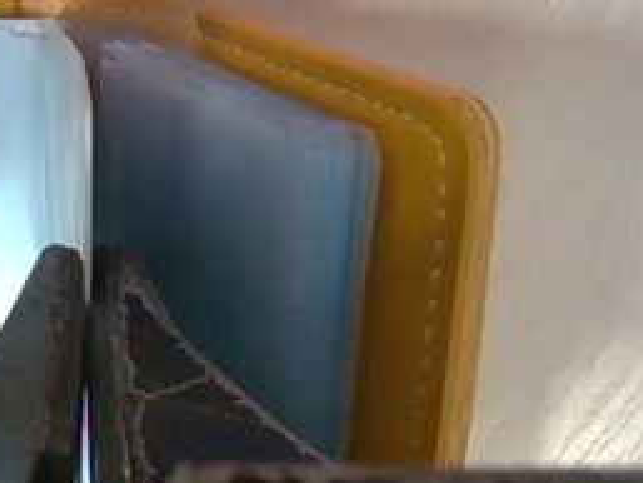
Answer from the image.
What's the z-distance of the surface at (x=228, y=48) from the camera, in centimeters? Estimated at 15.2 centimeters.
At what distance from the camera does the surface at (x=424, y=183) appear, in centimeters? Somewhere near 13.8 centimeters.
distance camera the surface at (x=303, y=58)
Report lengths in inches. Close to 5.7 inches.
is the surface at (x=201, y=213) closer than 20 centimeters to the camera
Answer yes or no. Yes
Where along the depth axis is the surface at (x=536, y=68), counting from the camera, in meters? Depth: 0.144 meters.
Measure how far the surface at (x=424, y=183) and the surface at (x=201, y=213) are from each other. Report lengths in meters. ~0.030 meters
